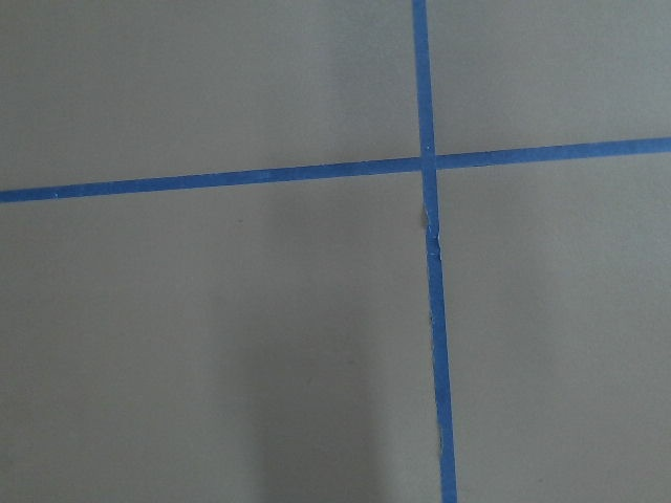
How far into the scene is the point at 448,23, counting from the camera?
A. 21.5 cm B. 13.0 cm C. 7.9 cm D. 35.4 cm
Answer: D
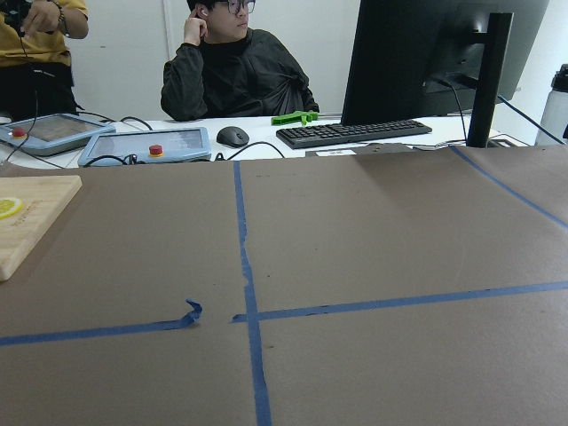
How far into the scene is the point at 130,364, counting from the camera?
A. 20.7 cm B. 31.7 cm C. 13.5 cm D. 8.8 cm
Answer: B
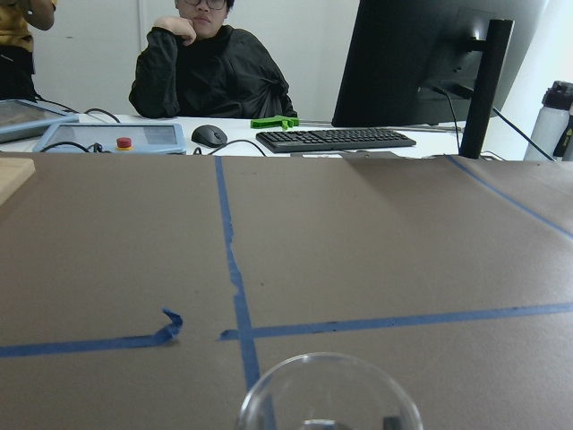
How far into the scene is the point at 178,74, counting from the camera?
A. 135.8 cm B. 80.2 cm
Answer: A
